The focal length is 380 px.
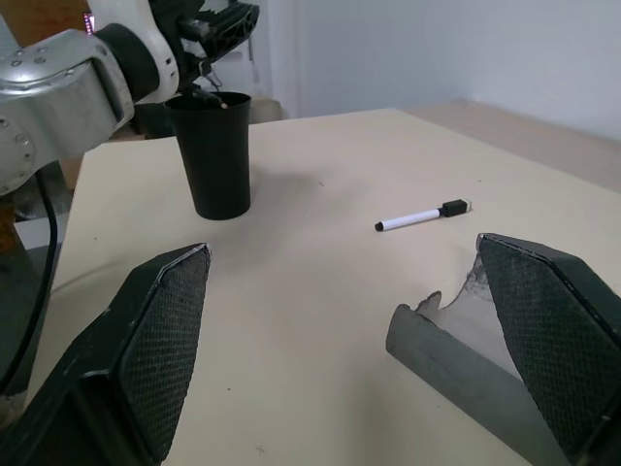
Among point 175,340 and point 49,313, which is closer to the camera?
point 175,340

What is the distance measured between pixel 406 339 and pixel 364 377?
3.3 cm

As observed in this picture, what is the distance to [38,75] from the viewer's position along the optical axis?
7.71 inches

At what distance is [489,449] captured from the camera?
0.617 feet

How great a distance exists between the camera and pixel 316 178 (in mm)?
474

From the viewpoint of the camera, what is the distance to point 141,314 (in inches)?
2.53

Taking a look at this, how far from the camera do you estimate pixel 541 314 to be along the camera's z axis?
0.075m

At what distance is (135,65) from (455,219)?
31.2 cm

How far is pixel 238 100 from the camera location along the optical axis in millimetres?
371

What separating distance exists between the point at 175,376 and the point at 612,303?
0.261 ft

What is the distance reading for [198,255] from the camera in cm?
9.3

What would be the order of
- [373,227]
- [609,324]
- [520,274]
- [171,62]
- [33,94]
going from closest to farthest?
[609,324], [520,274], [33,94], [171,62], [373,227]

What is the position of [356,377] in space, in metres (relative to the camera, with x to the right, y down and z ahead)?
(0.030, 0.085, 0.224)

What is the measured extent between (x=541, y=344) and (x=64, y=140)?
242 millimetres

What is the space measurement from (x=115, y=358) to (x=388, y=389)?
192mm

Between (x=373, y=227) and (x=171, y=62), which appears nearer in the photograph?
(x=171, y=62)

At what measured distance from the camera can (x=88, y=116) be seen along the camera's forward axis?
21.8 centimetres

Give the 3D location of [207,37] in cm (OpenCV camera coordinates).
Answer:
(-6.5, -13.0, 25.1)

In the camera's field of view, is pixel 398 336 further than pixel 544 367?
Yes

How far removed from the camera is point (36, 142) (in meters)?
0.208

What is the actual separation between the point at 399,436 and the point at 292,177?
0.336 metres

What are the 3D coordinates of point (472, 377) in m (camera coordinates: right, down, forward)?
(0.086, 0.075, 0.196)

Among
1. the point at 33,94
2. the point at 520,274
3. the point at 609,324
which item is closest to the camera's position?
the point at 609,324
